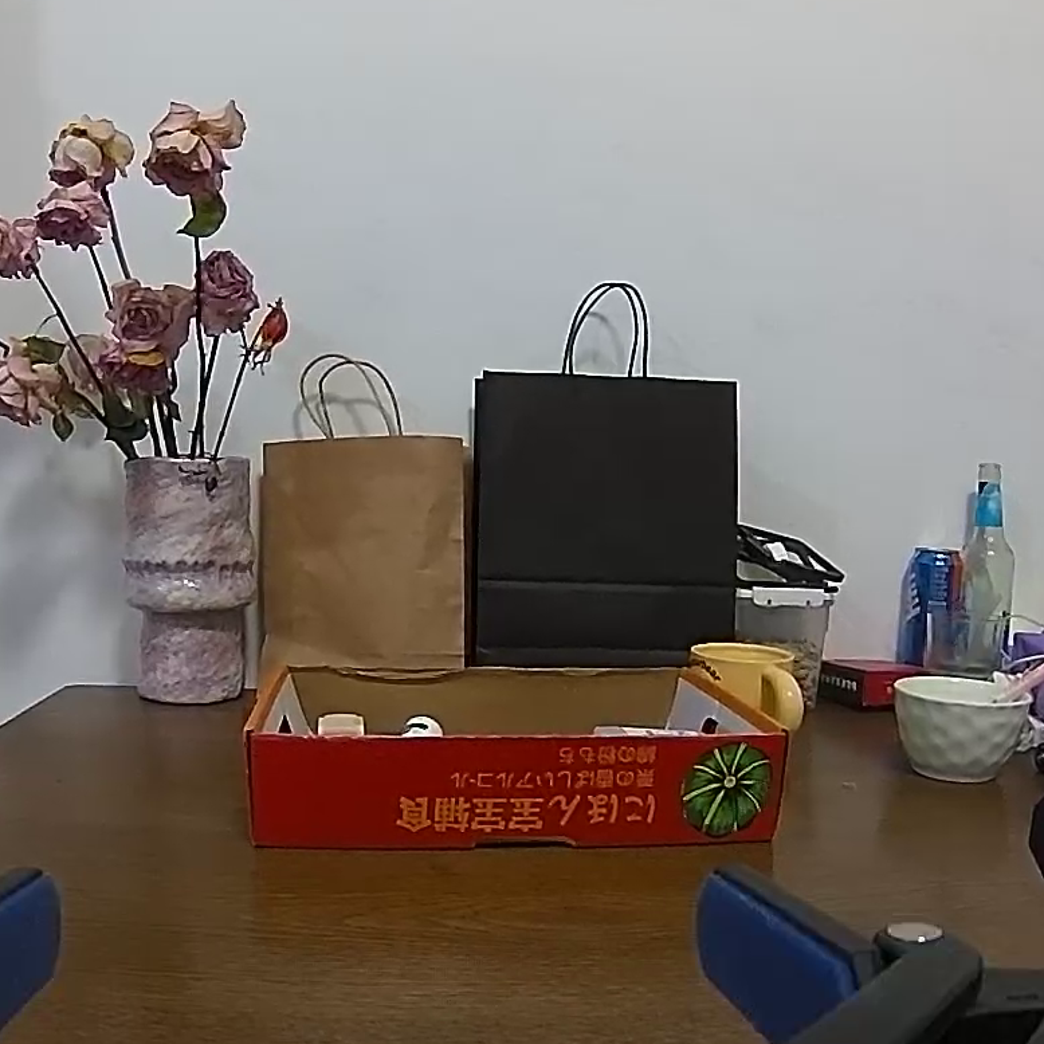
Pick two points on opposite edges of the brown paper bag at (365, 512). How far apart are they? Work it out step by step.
Real size ≈ 21.3 cm
Edge pixels: (259, 512), (464, 512)
Size in pixels = 464 - 259 = 205 px
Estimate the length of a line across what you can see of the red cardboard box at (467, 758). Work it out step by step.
Real size ≈ 32.8 cm
Edge pixels: (247, 758), (784, 758)
Size in pixels = 784 - 247 = 537 px
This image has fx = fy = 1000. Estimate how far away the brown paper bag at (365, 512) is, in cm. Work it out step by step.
Distance = focal length × real size / size in pixels = 1000 × 21.3 / 205 = 103.9 cm
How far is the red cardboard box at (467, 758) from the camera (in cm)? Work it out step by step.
Distance = focal length × real size / size in pixels = 1000 × 32.8 / 537 = 61.1 cm
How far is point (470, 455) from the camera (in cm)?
102.7
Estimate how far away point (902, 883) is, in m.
0.51
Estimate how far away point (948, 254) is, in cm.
98.0
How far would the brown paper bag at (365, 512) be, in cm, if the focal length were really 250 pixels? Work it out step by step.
Distance = focal length × real size / size in pixels = 250 × 21.3 / 205 = 26.0 cm
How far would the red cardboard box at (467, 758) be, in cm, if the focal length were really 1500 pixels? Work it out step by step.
Distance = focal length × real size / size in pixels = 1500 × 32.8 / 537 = 91.6 cm
